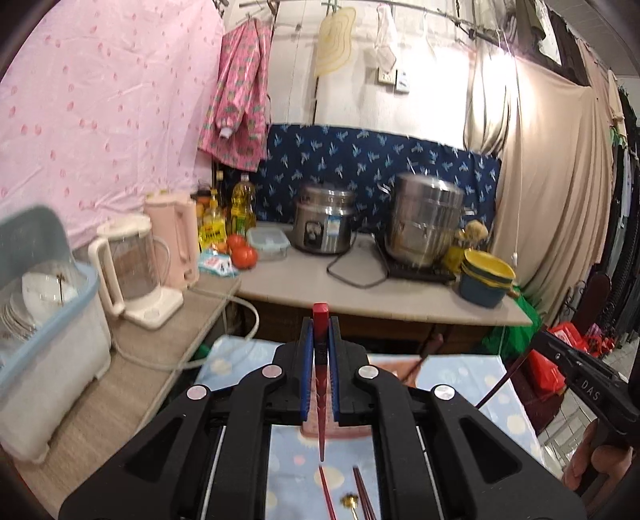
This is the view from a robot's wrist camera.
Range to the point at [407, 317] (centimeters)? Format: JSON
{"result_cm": 67.4}

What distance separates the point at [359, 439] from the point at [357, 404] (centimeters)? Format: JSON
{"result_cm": 39.6}

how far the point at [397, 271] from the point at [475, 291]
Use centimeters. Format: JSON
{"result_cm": 29.9}

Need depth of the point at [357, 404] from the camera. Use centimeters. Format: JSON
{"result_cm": 6.5}

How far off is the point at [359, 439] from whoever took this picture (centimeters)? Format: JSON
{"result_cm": 34.5}

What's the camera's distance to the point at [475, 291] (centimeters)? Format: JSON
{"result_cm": 73.3}

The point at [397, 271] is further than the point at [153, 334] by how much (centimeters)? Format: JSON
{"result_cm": 42.3}

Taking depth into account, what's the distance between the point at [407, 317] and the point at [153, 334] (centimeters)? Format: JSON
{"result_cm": 66.5}

